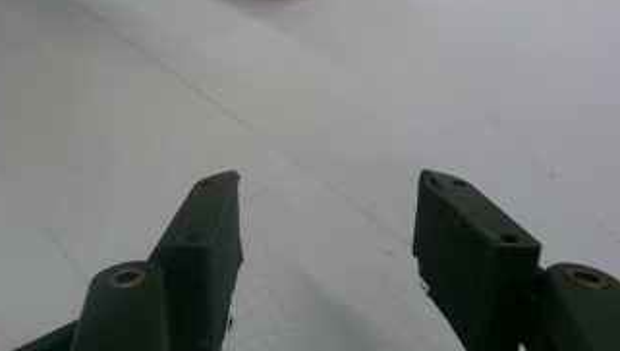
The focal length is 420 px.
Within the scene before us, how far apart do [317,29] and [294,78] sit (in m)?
0.048

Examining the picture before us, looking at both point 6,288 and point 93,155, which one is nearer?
point 6,288

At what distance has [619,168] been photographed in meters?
0.186

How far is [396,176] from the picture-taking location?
0.586 feet

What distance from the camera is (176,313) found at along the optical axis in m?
0.072

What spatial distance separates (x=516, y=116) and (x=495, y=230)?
0.152 meters

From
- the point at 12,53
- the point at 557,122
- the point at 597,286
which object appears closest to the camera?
the point at 597,286

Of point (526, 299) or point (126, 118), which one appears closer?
point (526, 299)

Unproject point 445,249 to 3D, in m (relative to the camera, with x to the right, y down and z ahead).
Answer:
(0.027, 0.015, 0.087)

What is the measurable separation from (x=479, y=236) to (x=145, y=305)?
0.056 m

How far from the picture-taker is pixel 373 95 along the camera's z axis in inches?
8.35

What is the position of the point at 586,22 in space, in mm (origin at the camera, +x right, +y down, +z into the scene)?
(167, -93, 262)

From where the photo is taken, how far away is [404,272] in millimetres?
150

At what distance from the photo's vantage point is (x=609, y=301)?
0.063 m

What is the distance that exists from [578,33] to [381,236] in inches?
7.60

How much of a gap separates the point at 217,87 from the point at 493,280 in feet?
0.569

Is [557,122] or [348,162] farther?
[557,122]

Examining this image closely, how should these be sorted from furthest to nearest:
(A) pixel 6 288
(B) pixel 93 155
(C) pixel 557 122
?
(C) pixel 557 122 > (B) pixel 93 155 > (A) pixel 6 288

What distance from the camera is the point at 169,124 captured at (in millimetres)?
195

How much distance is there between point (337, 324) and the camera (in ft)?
0.450

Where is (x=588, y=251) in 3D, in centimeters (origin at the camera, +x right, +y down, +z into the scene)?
(10.3, 2.8, 15.9)

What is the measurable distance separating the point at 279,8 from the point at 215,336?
0.232 m

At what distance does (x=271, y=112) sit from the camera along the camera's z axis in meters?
0.202
